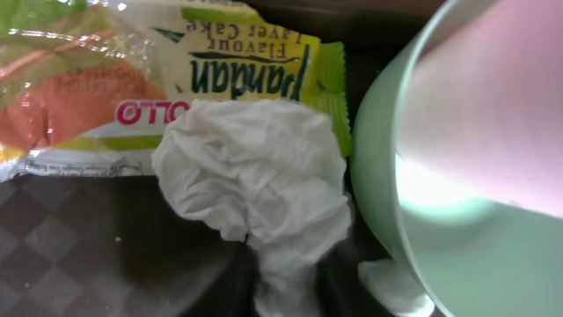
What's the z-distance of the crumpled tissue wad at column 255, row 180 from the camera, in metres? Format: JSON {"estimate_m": 0.082}
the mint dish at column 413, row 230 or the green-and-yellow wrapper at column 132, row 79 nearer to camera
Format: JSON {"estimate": "green-and-yellow wrapper"}
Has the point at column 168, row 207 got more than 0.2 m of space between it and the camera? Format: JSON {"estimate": false}
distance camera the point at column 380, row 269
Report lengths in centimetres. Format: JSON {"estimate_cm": 10.1}
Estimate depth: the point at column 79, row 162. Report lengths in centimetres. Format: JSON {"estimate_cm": 8.5}
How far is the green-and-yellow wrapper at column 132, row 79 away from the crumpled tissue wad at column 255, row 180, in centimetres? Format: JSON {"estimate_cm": 4.8}
